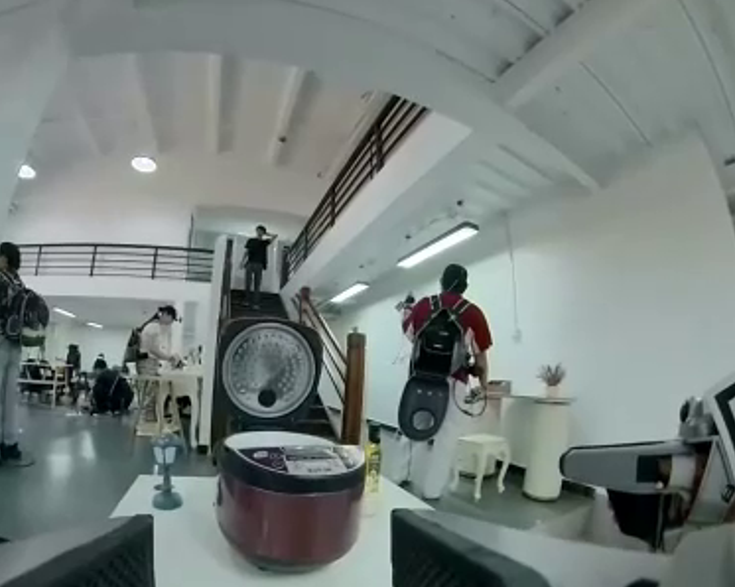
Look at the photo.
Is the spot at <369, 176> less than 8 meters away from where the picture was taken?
Yep
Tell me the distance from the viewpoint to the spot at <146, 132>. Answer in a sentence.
It's roughly 4.56 meters from the lens.
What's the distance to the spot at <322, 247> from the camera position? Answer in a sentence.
Its depth is about 4.39 meters.
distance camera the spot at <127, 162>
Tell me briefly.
Depth: 4.87 meters.
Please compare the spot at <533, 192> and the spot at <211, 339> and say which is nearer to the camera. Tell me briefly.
Should be the spot at <211, 339>.
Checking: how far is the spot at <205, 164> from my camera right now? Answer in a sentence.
I'd say 5.83 meters.
